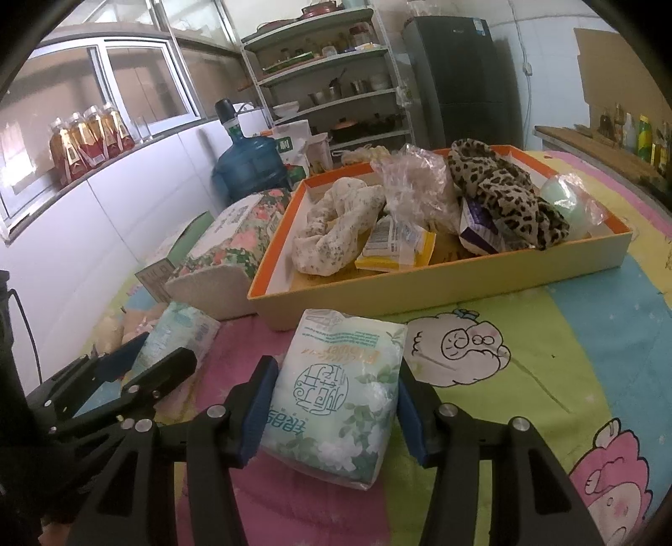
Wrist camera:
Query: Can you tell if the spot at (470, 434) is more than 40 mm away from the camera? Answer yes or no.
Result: yes
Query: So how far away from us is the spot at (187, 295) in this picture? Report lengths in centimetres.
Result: That's 18.7 cm.
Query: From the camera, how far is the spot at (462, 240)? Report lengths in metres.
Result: Close to 0.142 m.
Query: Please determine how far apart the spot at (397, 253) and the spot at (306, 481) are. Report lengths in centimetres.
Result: ~14.5 cm
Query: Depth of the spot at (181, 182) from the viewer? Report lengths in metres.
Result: It's about 0.685 m away.
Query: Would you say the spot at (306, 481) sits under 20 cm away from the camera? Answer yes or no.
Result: yes
